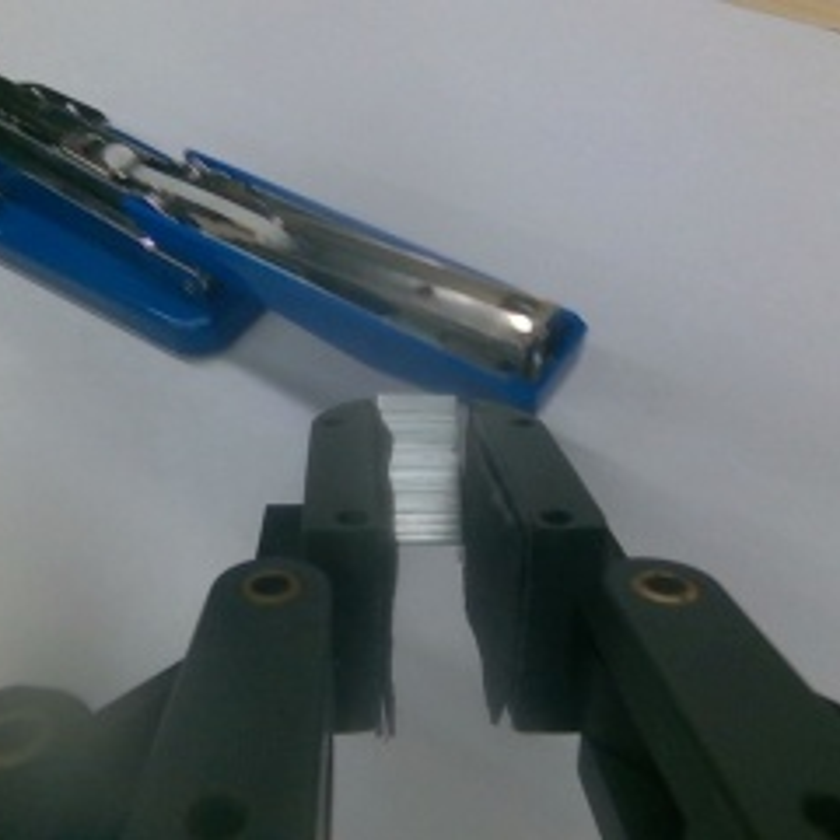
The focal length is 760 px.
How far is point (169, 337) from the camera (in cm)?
19.3
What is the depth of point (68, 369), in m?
0.198
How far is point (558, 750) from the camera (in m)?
0.137
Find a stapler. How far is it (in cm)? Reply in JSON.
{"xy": [243, 264], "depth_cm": 17.5}
